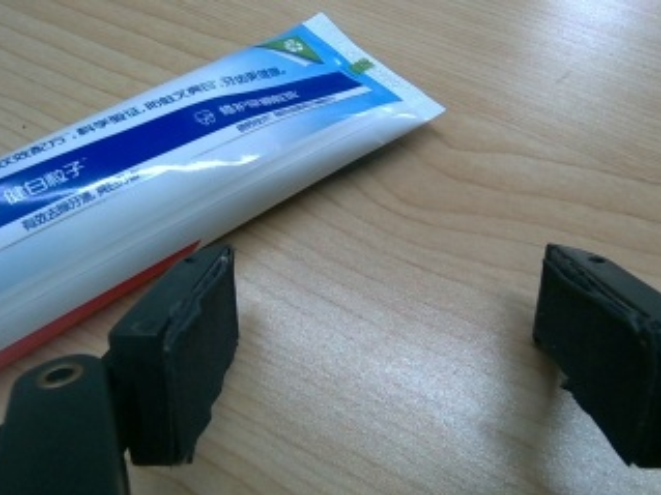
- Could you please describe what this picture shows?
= A tube of toothpaste with Chinese writing lies on a wood-grain surface, with the two black jaws of a gripper in the foreground.
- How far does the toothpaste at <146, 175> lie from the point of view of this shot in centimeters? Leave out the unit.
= 9.8
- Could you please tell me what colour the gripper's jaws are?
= Black
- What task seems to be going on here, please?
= Possibly picking up a toothpaste tube
